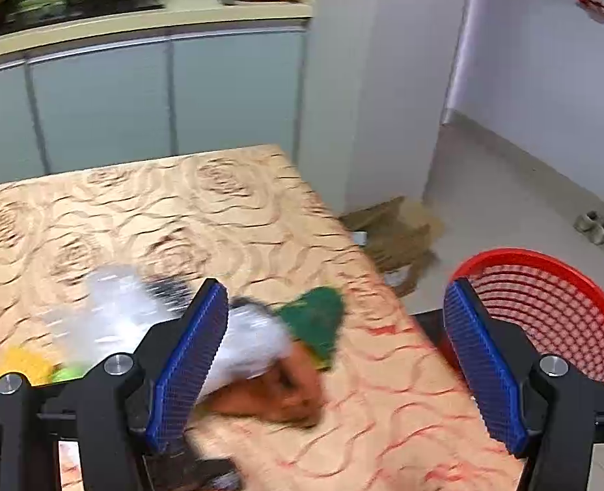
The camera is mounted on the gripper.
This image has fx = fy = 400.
What's the distance to point column 545, row 200 from the camera position, in centimeters?

171.9 centimeters

What's the distance to point column 417, row 178 from the camera position, in centimeters?

117.7 centimeters

What's the distance to point column 252, row 92 from the camera position, in centimeters?

103.2 centimeters

What's the distance to point column 256, row 473 from the camera position, in centimeters?

21.3 centimeters

What's the distance to point column 602, row 127 from the camera position, in centimeters?

146.5 centimeters

